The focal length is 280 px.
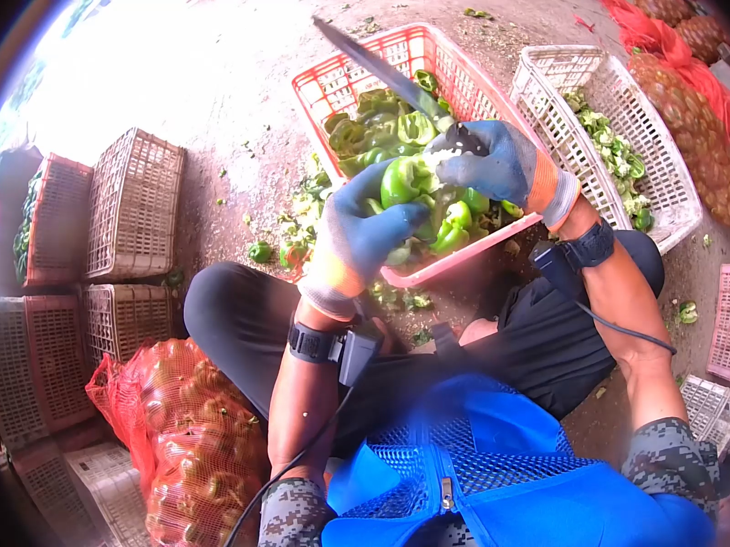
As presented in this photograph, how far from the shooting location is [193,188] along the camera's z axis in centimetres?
84.6

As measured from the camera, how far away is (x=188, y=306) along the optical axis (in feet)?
1.000

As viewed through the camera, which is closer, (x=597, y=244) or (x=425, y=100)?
(x=597, y=244)

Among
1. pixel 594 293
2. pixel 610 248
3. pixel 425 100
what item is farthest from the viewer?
pixel 425 100

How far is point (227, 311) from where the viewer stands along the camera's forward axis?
11.84 inches

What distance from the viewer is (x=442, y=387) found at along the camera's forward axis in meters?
0.359

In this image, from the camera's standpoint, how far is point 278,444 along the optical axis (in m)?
0.281

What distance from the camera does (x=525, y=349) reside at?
0.311 m

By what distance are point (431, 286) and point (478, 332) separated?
6.93 inches

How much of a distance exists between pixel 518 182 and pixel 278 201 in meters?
0.689

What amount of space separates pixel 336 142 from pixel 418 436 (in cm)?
56.4

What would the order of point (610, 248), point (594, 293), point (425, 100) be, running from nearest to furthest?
point (610, 248)
point (594, 293)
point (425, 100)

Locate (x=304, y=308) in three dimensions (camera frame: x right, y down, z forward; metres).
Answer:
(-0.057, 0.033, 0.261)

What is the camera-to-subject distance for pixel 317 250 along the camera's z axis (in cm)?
25.4

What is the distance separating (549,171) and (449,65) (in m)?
0.462

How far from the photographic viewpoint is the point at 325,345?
0.270m

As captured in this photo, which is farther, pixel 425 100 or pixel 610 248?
pixel 425 100

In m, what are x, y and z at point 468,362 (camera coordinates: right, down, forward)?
(0.137, 0.118, 0.344)

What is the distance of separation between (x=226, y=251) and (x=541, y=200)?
0.828 m

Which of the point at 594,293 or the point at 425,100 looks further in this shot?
the point at 425,100

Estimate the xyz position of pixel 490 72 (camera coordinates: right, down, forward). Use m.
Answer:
(0.388, -0.670, 0.678)

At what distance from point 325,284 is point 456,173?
14.9cm

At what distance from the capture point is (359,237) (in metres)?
0.226
